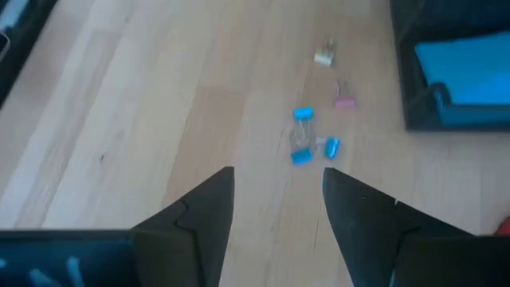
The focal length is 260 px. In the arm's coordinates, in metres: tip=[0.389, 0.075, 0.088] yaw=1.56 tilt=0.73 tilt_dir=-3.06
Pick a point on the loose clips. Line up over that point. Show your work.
Loose clips: pixel (301, 158)
Going straight down, the gripper lands at: (277, 213)
Gap right in the picture ≈ 0.020 m
Gap up in the picture ≈ 0.041 m
Picture right, in the arm's axes = (cos(yaw), sin(yaw)) = (cos(1.56), sin(1.56)) = (0.011, 1.000)
Picture up, in the arm's axes = (-sin(yaw), cos(yaw)) = (-1.000, 0.011)
Move = gap right × picture right + gap up × picture up = 0.020 × (0.011, 1.000) + 0.041 × (-1.000, 0.011) = (-0.041, 0.020) m
Goal = tip + move = (0.389, 0.075) + (-0.041, 0.020) = (0.348, 0.095) m
Length of the move = √((-0.041)² + 0.020²) = 0.046 m
Lined up before the move (within 0.02 m)? 0.046 ≥ 0.02, so no
